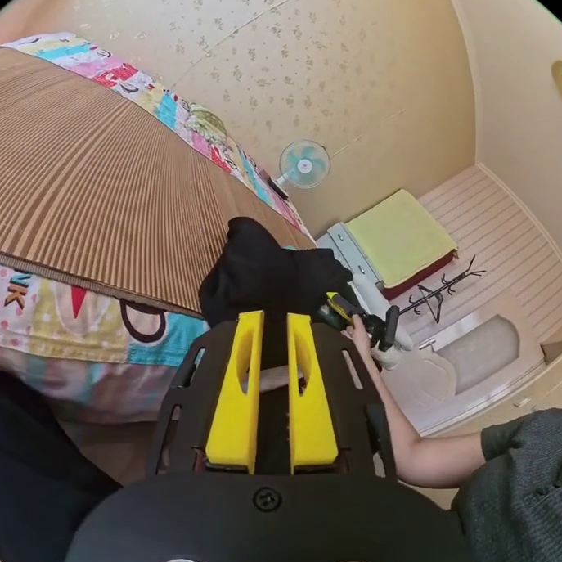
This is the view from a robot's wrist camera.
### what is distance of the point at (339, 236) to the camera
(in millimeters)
Approximately 3257 millimeters.

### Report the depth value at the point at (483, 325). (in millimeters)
About 2309 millimeters.

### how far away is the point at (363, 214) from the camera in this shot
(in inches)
Approximately 130.0 inches.

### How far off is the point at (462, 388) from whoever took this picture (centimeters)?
About 221.5 centimeters from the camera.

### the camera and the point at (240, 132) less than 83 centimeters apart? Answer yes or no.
No

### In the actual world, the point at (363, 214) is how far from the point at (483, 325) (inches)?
Straight line: 91.2 inches.

